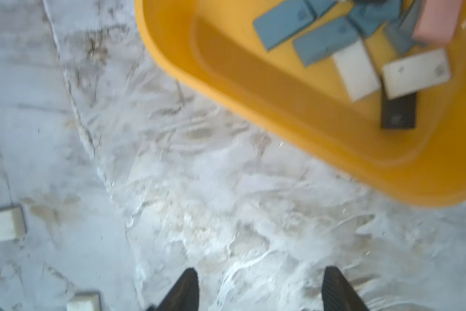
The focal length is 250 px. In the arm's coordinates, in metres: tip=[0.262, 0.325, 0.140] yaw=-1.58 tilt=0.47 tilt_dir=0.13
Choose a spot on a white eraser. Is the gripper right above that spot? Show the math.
White eraser: pixel (0, 225)
Going straight down, the gripper lands at: (273, 201)
Offset right in the picture: about -0.243 m
Offset up in the picture: about -0.023 m
Picture right, in the arm's axes = (cos(yaw), sin(yaw)) = (cos(-1.58), sin(-1.58)) = (-0.009, -1.000)
Picture up, in the arm's axes = (-sin(yaw), cos(yaw)) = (1.000, -0.009)
Move = offset right * picture right + offset up * picture up = -0.243 * (-0.009, -1.000) + (-0.023) * (1.000, -0.009) = (-0.021, 0.243) m
Goal = tip + move = (0.262, 0.325) + (-0.021, 0.243) = (0.241, 0.568) m
Distance to move = sqrt((-0.021)^2 + 0.243^2) = 0.244 m
Lined up (within 0.02 m)? 0.244 >= 0.02, so no
